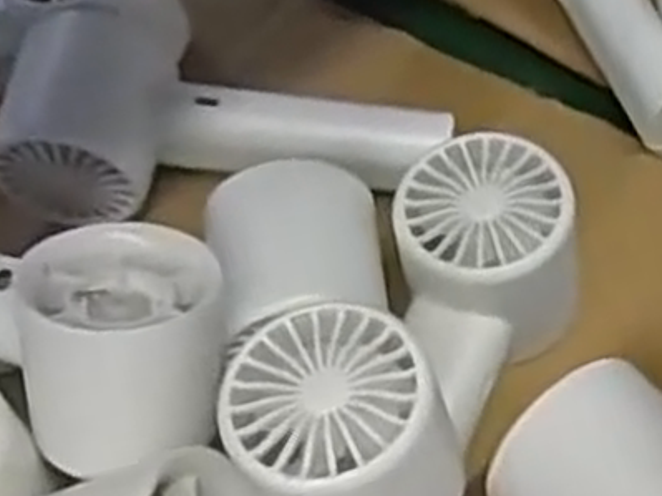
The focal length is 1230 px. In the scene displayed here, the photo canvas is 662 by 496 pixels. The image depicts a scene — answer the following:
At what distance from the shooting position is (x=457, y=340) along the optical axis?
0.373 m

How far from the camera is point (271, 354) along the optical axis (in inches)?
12.48

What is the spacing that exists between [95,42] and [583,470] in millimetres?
234

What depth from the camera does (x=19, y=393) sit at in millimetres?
359

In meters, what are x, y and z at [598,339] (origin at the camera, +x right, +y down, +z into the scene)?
(0.088, 0.030, 0.400)

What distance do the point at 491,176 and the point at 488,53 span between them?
12.4 centimetres

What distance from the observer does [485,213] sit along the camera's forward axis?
0.370 m

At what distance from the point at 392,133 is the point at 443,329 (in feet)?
0.267

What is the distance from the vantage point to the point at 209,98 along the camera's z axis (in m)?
0.429

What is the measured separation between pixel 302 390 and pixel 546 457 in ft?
0.233

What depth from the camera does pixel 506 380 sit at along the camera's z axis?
0.398 meters

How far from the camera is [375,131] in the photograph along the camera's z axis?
42.3 cm

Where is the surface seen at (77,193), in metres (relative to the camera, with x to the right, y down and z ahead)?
(-0.089, -0.019, 0.437)

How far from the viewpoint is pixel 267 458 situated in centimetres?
30.0

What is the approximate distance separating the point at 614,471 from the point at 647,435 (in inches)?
0.58

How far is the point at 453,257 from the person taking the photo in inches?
14.35

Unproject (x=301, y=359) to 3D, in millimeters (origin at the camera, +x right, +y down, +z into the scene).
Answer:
(-7, 28, 313)
